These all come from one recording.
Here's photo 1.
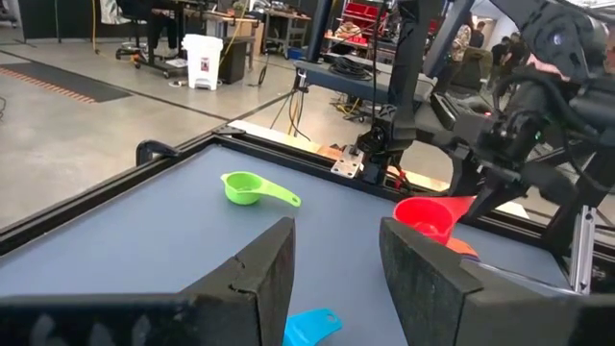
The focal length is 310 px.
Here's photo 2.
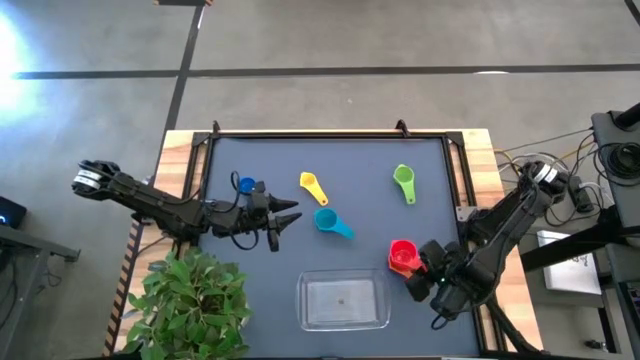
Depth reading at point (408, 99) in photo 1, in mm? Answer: 574 millimeters
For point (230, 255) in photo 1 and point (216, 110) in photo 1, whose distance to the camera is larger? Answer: point (216, 110) in photo 1
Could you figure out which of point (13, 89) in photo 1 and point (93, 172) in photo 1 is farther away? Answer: point (13, 89) in photo 1
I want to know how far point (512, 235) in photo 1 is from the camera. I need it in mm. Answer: 594 millimeters
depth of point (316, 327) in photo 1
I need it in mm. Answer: 306 millimeters
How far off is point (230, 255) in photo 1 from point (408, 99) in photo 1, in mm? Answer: 412 millimeters
